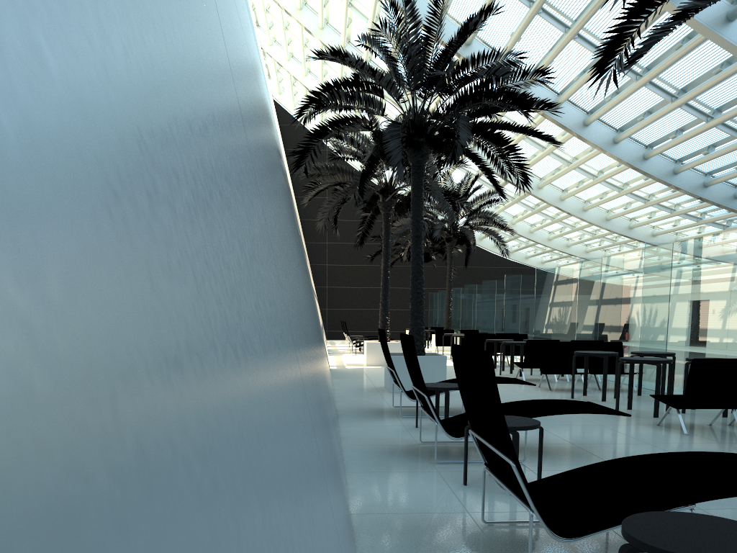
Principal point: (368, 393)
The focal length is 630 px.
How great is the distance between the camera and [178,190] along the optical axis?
0.61 metres

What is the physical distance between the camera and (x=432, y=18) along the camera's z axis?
9.74 metres

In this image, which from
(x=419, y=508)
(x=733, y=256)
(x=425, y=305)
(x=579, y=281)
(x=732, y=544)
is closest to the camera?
(x=732, y=544)

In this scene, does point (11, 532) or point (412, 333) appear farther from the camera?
point (412, 333)

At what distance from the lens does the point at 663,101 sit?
1494 centimetres

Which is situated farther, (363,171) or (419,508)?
(363,171)

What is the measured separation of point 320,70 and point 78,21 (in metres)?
28.5

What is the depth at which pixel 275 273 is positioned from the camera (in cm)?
184

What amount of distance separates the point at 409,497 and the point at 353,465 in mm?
1070

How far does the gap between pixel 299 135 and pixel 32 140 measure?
3709cm

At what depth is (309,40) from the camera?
81.6ft

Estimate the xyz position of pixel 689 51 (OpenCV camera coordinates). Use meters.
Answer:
(6.25, -6.66, 12.24)

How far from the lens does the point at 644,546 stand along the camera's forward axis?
2.25 metres

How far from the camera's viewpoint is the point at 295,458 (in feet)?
3.92

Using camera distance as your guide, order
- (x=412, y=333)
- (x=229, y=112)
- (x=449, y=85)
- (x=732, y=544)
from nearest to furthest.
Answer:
(x=229, y=112) → (x=732, y=544) → (x=449, y=85) → (x=412, y=333)

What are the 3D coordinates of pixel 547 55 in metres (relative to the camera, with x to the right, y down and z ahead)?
(4.28, -8.08, 15.03)

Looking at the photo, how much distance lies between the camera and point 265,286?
1382 millimetres

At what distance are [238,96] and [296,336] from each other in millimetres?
810

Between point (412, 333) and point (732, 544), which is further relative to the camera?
point (412, 333)

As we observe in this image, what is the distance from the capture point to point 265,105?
22.1ft

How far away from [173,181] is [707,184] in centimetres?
2002

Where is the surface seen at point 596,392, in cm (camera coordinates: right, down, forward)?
(412, -2, 1135)

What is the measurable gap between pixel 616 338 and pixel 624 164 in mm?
7000
